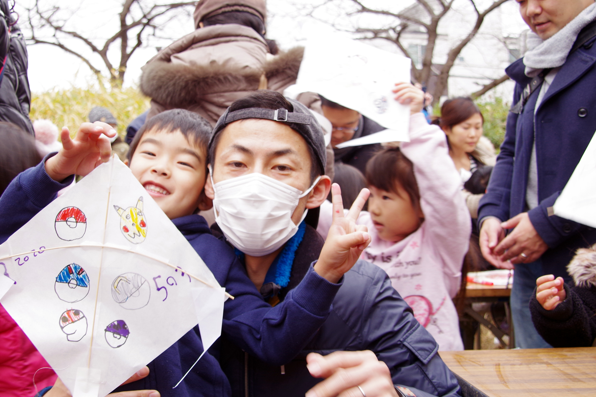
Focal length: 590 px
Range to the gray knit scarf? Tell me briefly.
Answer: The gray knit scarf sits about 1204 mm away.
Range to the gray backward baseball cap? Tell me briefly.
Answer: The gray backward baseball cap sits about 945 mm away.
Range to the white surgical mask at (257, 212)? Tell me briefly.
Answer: The white surgical mask at (257, 212) sits about 899 mm away.
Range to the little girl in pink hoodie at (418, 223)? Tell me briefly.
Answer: The little girl in pink hoodie at (418, 223) sits about 1287 mm away.
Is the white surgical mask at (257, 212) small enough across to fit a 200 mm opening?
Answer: yes
